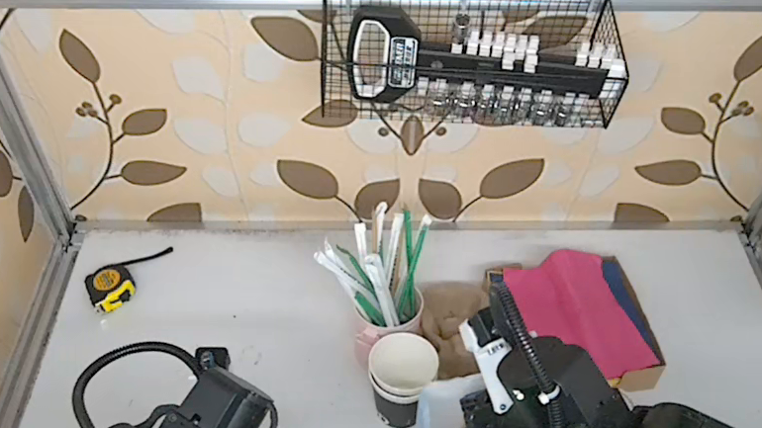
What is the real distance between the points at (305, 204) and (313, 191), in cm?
2.9
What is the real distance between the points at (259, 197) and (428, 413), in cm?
63.6
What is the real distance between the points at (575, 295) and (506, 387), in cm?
53.1
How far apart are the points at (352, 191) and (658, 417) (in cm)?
75.5
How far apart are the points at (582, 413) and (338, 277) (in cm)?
46.7
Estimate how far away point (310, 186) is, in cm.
120.4
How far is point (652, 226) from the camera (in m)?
1.26
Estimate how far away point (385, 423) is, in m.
0.97
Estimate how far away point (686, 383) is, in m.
1.02
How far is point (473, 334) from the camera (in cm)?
66.5
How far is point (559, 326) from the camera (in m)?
1.04
